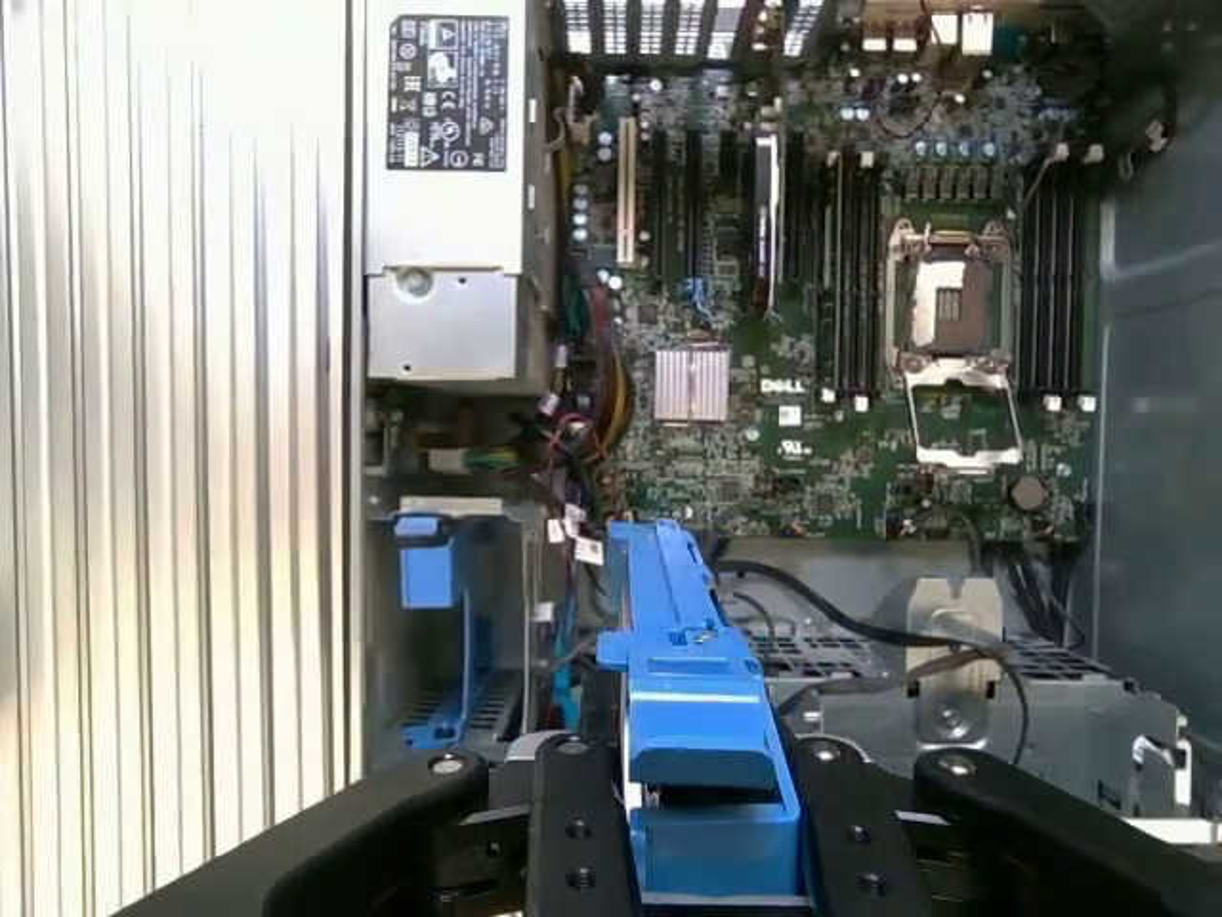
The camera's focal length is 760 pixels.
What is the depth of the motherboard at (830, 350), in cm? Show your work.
True size ≈ 29.7 cm
Edge pixels: (828, 535), (835, 52)
Apparent size = √((835 − 828)² + (535 − 52)²) = 483 px
Distance from the camera = focal length × true size / apparent size = 760 × 29.7 / 483 = 46.7 cm
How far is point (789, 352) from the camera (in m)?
0.467
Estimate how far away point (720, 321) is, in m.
0.467
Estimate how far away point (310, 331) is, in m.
0.323
